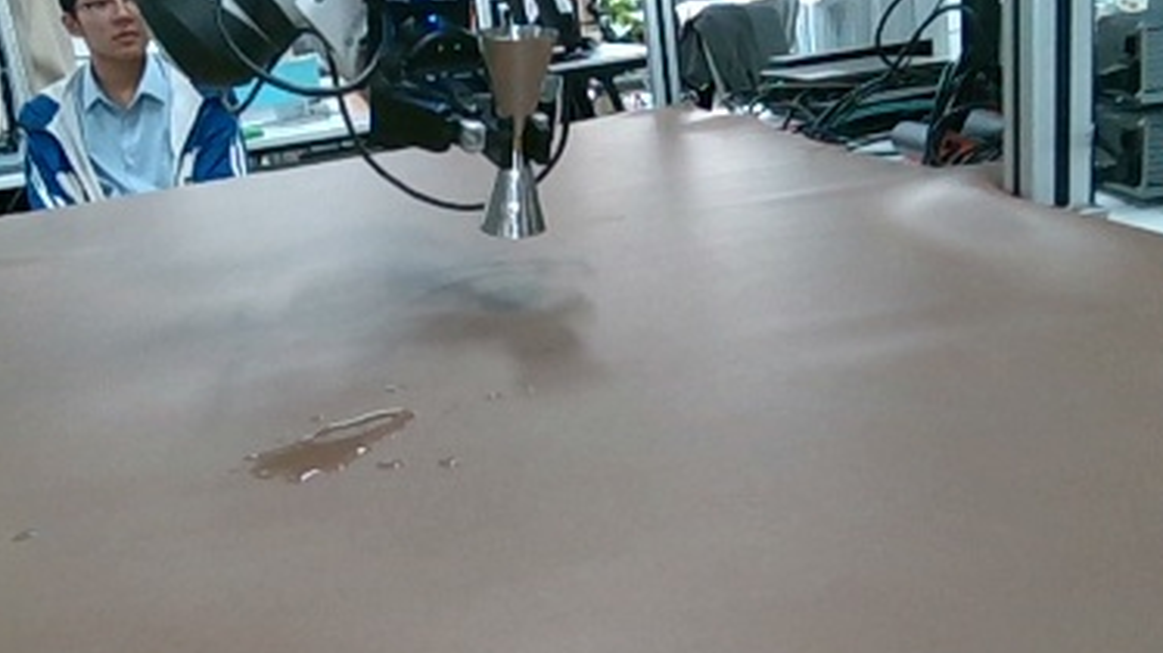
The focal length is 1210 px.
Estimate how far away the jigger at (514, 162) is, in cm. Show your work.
Real size: about 12.8 cm
Edges: (514, 26), (514, 237)
Size in pixels = 237 - 26 = 211 px
Distance = focal length * real size / size in pixels = 1210 * 12.8 / 211 = 73.4 cm
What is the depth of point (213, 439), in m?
0.587
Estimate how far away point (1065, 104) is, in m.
0.741
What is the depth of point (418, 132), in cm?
72.2
